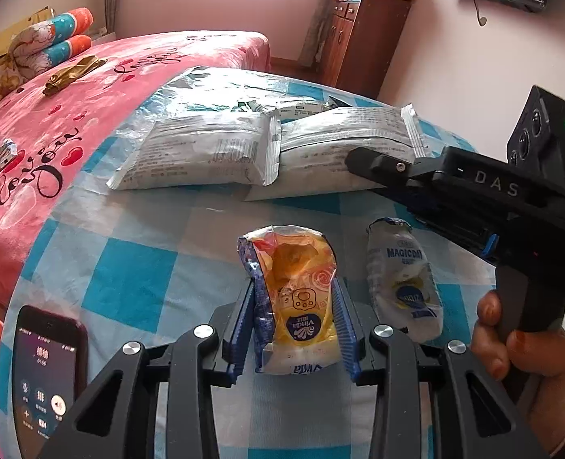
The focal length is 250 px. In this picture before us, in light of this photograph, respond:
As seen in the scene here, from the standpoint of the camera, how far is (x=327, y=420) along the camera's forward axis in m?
0.105

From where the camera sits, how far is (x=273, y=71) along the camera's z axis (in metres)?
2.006

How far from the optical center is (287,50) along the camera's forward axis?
2071 mm

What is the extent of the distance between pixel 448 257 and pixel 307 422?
7.12 inches

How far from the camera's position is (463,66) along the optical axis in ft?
1.998

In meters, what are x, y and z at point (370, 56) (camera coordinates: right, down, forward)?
(0.544, -1.083, 1.210)

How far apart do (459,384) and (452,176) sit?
8.3 centimetres

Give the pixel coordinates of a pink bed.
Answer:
(95, 79)

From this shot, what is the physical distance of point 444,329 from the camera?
147 mm

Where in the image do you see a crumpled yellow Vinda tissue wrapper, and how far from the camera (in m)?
(294, 257), 0.123 m

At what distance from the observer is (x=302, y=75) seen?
6.616ft

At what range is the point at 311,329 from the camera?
110 millimetres

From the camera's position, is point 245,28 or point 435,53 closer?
point 435,53

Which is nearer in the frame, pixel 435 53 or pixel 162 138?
pixel 162 138

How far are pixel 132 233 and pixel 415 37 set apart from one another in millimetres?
1526

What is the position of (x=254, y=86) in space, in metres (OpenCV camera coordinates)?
(-0.043, -0.213, 0.325)

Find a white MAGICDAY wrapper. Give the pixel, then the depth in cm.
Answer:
(403, 277), 14.9 cm

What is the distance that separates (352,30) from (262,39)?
550 millimetres

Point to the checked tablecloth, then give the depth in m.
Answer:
(136, 273), 0.136 m

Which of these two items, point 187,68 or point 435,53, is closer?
point 187,68

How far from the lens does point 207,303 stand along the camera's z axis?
136 mm

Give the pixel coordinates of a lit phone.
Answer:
[47,378]
